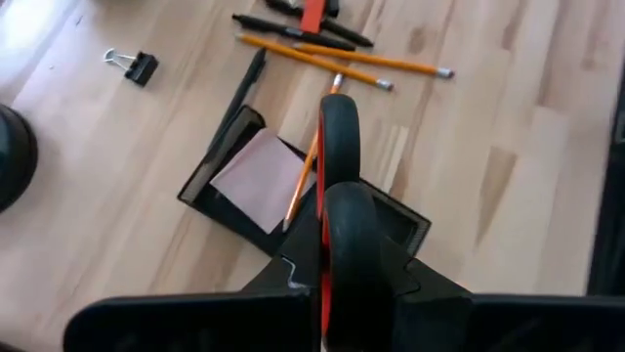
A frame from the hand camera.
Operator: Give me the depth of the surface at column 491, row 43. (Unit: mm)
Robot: 380 millimeters.
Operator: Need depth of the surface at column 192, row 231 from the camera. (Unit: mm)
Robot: 308 millimeters.
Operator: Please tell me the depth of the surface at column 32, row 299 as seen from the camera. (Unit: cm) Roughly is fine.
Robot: 29 centimeters.
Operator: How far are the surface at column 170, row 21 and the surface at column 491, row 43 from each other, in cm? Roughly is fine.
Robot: 38 centimeters.
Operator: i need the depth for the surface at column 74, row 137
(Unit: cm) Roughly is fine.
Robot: 32 centimeters.
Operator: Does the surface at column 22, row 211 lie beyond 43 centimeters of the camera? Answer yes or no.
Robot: No.
